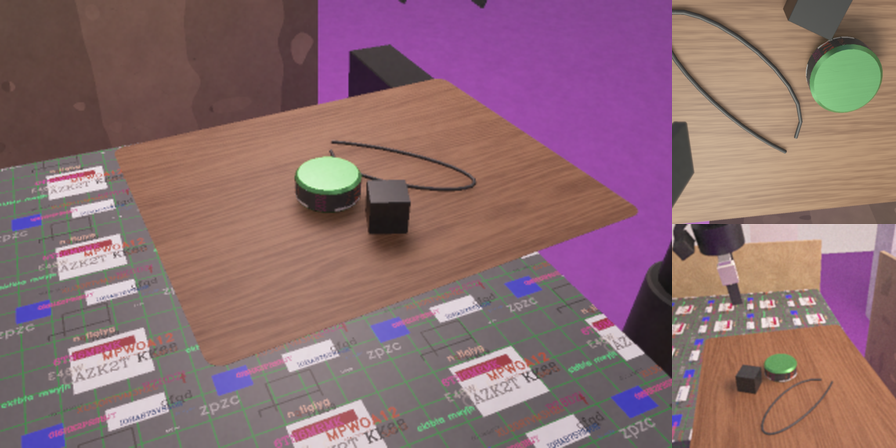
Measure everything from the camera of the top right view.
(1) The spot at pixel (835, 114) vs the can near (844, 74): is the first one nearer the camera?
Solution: No
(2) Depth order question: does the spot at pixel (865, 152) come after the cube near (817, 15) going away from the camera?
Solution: Yes
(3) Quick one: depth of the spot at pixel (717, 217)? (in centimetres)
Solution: About 48.4 centimetres
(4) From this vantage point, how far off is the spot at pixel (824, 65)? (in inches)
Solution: About 13.2 inches
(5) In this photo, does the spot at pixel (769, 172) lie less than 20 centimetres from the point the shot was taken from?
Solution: No
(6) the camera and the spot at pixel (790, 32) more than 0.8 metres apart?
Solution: No
